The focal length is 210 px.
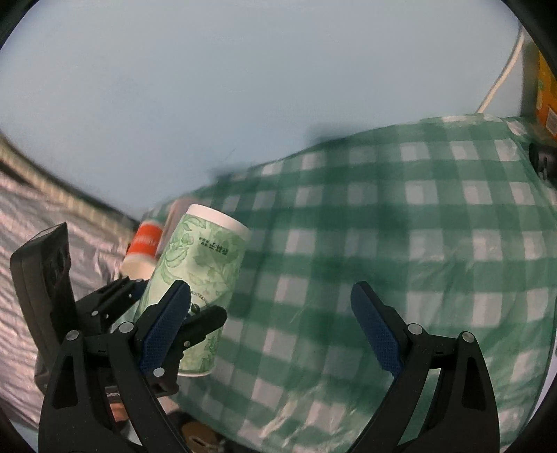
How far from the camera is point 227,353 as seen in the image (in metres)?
0.225

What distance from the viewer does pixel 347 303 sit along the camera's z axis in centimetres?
18.3

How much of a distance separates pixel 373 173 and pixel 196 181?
1.082 feet

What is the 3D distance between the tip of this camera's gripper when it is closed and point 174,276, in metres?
0.070

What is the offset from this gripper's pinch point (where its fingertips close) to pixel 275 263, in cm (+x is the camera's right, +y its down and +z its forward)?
(0.5, 0.7, 11.8)

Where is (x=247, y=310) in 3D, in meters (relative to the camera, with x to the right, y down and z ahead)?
(-0.027, 0.099, 0.239)

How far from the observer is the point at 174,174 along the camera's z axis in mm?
398

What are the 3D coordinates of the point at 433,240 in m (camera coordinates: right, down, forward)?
(0.152, 0.014, 0.158)

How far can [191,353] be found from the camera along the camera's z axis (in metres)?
0.126

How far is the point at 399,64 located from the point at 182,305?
28.7 cm

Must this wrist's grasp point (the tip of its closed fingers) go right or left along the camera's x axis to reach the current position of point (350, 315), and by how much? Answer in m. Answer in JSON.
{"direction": "right", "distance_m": 0.073}

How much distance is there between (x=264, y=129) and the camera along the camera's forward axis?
278mm

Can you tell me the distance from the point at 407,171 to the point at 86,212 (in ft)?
2.624

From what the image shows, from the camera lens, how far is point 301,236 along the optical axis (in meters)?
0.244

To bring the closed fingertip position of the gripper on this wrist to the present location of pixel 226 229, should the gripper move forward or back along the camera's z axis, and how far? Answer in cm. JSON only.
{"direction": "forward", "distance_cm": 2.9}

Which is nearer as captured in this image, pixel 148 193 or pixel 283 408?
pixel 283 408

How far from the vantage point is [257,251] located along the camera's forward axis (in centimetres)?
26.9

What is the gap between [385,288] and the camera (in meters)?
0.169

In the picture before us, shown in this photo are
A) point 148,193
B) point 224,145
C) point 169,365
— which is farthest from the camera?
point 148,193

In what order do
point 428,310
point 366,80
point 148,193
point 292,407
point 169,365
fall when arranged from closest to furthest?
point 169,365 < point 428,310 < point 292,407 < point 366,80 < point 148,193

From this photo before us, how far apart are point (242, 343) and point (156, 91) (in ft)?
1.120

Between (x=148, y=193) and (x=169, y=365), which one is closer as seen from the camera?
(x=169, y=365)

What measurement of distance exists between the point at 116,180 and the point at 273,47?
48.3 cm

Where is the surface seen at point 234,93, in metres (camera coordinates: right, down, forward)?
(-0.044, -0.164, 0.228)

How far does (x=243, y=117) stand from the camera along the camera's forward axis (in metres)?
0.262

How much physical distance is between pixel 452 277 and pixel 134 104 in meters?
0.442

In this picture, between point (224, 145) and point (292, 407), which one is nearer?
point (292, 407)
